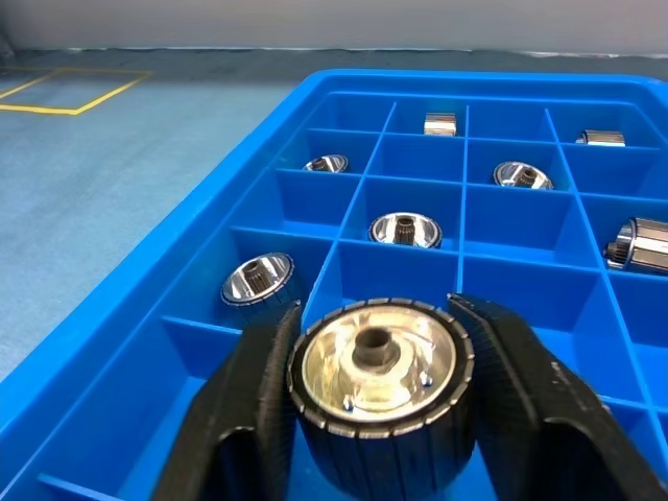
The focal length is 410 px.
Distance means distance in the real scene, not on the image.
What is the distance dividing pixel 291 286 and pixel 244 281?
0.020 metres

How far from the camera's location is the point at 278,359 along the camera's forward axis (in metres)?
0.079

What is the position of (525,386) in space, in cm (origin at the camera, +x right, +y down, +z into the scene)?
(3.0, 2.1, 6.4)

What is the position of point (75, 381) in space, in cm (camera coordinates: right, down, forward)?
(-7.1, 3.5, 11.3)

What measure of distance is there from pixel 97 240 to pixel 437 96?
0.794ft

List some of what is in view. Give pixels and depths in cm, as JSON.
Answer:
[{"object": "roller", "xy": [377, 388], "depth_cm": 7.9}]

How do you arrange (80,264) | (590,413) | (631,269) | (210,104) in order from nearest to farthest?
1. (590,413)
2. (631,269)
3. (80,264)
4. (210,104)

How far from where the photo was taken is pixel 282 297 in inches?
6.82

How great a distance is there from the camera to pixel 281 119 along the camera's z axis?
0.768 feet

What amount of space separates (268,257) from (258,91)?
1.168 feet

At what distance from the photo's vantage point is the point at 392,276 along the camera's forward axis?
17.6cm

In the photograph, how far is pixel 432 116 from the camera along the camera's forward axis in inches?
10.56

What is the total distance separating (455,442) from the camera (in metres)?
0.078

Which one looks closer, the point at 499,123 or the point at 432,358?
the point at 432,358

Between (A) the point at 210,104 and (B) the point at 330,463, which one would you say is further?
(A) the point at 210,104

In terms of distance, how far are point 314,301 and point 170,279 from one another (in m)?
0.054

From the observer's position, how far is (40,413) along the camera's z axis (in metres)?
0.103

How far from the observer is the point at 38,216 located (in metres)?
0.295
